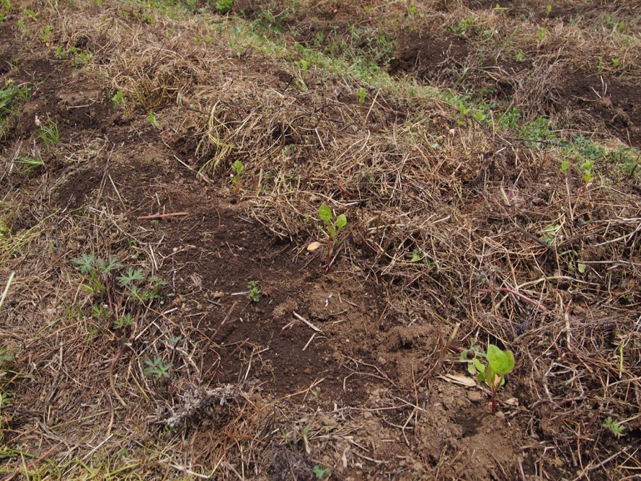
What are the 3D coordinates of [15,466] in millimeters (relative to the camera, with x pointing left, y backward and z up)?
(1192, -1866, -885)

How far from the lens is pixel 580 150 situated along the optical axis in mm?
3139

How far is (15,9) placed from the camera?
171 inches

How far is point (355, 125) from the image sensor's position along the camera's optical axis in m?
3.01

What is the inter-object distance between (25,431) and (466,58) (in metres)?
4.16

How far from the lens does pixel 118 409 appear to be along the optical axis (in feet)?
6.48

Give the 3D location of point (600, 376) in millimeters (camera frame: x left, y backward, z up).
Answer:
(-1137, -1983, -551)

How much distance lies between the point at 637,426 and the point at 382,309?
1.06 meters

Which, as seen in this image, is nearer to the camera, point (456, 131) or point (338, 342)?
point (338, 342)

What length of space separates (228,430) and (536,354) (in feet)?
4.28

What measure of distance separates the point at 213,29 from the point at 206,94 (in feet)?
5.12

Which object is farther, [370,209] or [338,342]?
[370,209]

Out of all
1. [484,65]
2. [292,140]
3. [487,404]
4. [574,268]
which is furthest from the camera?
[484,65]

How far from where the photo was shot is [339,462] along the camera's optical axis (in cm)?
175

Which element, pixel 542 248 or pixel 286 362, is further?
pixel 542 248

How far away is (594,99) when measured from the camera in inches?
152

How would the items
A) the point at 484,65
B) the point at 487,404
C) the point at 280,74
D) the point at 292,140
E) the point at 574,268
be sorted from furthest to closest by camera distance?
the point at 484,65 → the point at 280,74 → the point at 292,140 → the point at 574,268 → the point at 487,404

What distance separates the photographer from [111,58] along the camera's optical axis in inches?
141

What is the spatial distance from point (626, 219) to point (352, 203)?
1.35 meters

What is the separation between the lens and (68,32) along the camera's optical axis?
3883 millimetres

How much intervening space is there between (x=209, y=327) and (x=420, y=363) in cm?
91

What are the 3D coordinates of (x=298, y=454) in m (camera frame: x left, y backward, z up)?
(0.08, -1.76, -0.78)

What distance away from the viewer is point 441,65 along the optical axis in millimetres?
4289
